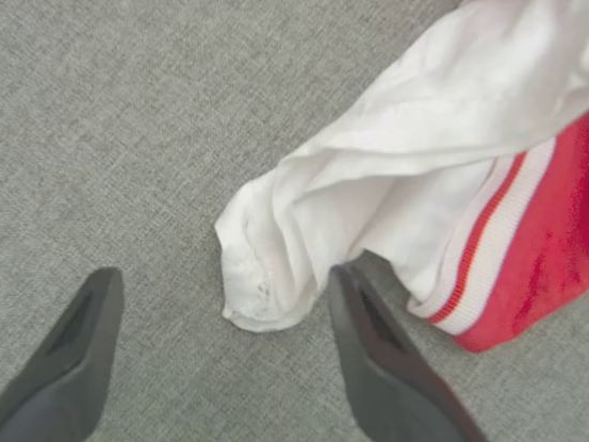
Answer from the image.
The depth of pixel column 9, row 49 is 0.155 m.
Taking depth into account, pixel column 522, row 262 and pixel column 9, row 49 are 0.165 m apart.
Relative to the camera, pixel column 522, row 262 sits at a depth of 0.154 m.
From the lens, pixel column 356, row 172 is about 0.128 m away.
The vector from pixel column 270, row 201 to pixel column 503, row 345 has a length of 0.086 m.
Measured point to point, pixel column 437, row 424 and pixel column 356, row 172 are 0.069 m apart.
